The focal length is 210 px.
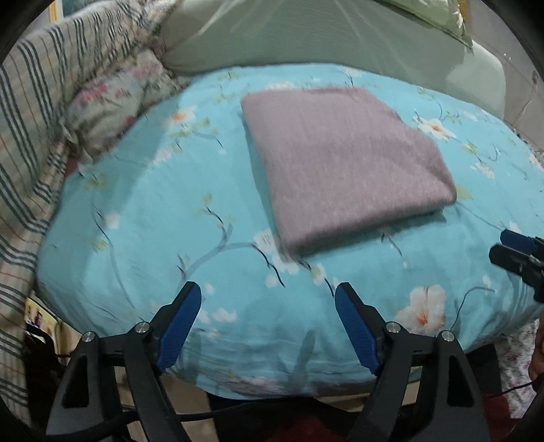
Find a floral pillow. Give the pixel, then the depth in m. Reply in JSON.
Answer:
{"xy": [112, 102], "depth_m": 0.346}

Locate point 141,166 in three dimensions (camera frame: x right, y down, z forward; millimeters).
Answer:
(-220, -108, 305)

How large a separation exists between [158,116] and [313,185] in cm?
47.8

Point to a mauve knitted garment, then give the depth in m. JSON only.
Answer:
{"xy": [340, 163], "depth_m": 0.204}

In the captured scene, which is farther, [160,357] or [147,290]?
[147,290]

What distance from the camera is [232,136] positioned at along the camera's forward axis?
0.325 m

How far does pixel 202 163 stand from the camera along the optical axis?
0.287 meters

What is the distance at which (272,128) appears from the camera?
0.246 m

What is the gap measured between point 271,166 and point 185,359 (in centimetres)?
21.0

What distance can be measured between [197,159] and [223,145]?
0.049 m

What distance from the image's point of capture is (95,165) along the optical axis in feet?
1.121

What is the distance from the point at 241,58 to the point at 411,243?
0.675m

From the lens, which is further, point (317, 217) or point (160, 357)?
point (317, 217)

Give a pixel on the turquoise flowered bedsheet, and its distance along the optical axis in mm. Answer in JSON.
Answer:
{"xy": [143, 211], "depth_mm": 241}

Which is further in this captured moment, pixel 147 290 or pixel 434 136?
pixel 434 136

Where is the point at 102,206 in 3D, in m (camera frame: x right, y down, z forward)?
(-0.264, -0.035, 0.256)

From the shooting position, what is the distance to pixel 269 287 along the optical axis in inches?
6.77

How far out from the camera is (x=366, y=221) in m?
0.175

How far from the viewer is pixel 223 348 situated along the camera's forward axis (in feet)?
0.497

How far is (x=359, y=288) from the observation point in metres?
0.163
